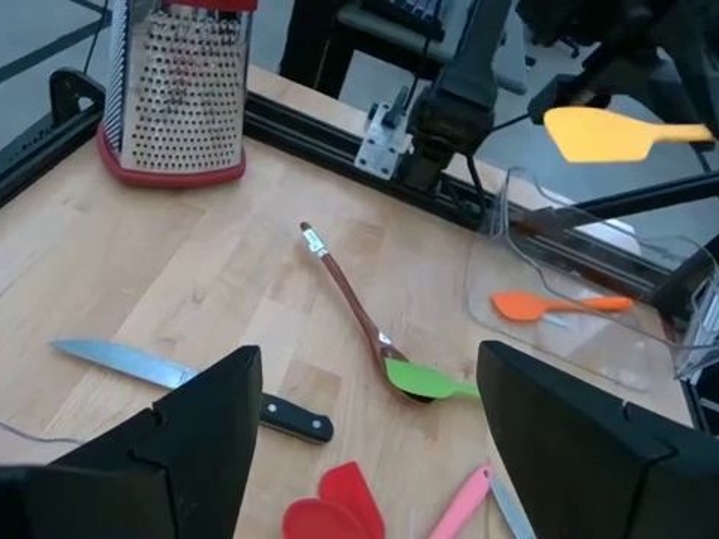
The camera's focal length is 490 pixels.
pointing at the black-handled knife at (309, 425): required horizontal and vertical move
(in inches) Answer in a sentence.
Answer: You'd go 0.8 in left and 7.1 in down.
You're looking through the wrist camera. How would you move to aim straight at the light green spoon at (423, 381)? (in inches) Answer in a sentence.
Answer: Move the gripper 3.1 in right and 7.0 in down.
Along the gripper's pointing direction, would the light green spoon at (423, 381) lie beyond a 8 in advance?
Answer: yes
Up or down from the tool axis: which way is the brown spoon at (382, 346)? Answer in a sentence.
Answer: In the end effector's frame, the vertical direction toward the brown spoon at (382, 346) is down.
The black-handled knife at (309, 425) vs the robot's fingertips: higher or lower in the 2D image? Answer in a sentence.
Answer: The black-handled knife at (309, 425) is lower in the 2D image.
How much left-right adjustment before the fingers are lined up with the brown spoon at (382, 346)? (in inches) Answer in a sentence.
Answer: It comes to 1.7 in right.
